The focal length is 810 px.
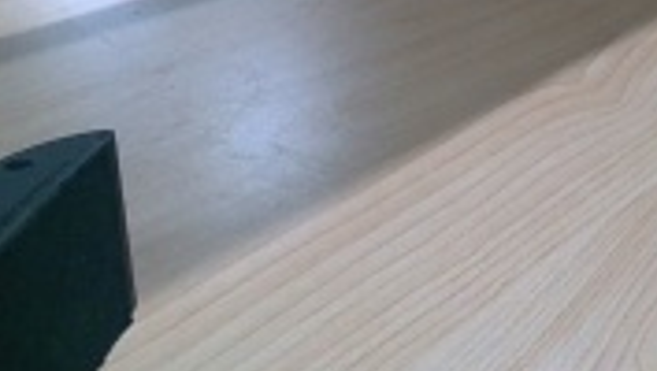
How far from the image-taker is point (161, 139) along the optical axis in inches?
16.15

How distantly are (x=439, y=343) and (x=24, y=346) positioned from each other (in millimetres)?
237

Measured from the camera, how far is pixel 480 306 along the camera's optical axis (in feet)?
1.03

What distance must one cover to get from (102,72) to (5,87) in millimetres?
49

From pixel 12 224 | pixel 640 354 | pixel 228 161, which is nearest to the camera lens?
pixel 12 224

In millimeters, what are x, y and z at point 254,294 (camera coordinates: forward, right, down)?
(322, -27, 41)

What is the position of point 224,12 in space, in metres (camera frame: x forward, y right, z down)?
(0.530, -0.067, -0.113)

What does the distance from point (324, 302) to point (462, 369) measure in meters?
0.06

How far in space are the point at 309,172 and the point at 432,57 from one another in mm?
136

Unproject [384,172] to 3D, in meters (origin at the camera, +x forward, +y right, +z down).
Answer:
(0.383, 0.027, -0.006)

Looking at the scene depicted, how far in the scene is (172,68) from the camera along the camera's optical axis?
1.539ft

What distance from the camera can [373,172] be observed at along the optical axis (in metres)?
0.38

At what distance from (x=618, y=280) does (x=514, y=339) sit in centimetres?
5.7

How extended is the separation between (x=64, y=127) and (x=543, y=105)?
24.9 cm

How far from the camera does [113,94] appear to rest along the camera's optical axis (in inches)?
17.59

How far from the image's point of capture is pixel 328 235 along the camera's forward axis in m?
0.35

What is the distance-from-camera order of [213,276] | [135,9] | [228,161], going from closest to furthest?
[213,276], [228,161], [135,9]

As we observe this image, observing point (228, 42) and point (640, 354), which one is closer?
point (640, 354)

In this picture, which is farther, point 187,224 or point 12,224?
point 187,224

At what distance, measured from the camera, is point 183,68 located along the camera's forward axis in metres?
0.47

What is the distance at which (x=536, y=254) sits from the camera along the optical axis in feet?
1.10

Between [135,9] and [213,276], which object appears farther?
[135,9]

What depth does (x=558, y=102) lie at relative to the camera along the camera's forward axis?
434mm
